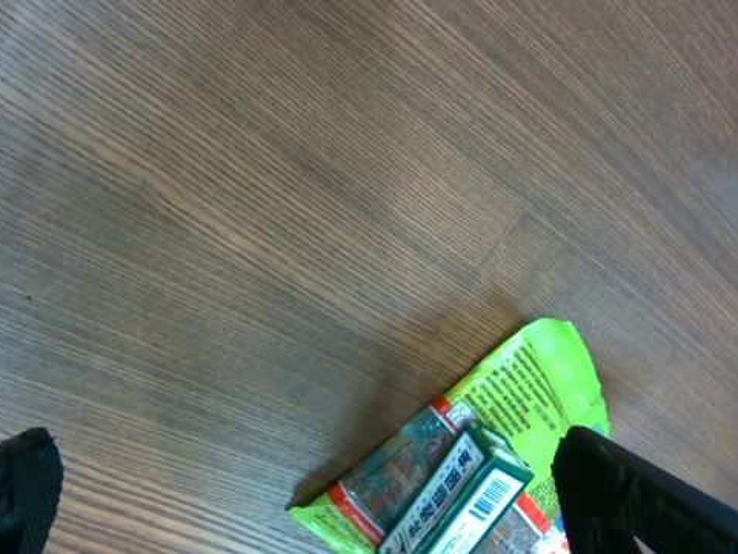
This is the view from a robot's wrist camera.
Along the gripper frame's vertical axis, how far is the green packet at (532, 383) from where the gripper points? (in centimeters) Down by 9.8 centimeters
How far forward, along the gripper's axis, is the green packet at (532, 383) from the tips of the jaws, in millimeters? 147 millimeters
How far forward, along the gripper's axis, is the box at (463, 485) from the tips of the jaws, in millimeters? 99 millimeters
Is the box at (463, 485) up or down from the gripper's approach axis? Down
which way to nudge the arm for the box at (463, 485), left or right Right
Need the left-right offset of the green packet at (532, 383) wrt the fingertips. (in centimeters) Right by 12.0 centimeters
